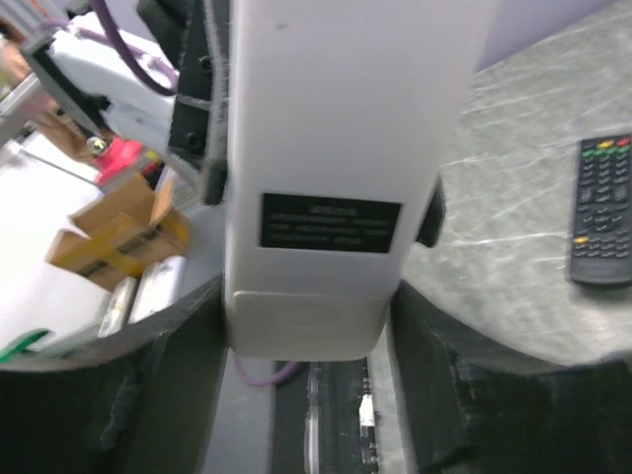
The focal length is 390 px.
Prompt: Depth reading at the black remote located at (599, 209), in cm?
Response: 35.0 cm.

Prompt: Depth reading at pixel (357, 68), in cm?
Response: 8.4 cm.

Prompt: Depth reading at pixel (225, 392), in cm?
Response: 48.0 cm.

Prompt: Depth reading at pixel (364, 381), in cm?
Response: 39.5 cm.

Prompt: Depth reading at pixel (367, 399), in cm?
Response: 38.1 cm.

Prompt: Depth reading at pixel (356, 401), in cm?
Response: 38.7 cm.

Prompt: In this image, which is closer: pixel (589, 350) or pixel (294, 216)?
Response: Pixel (294, 216).

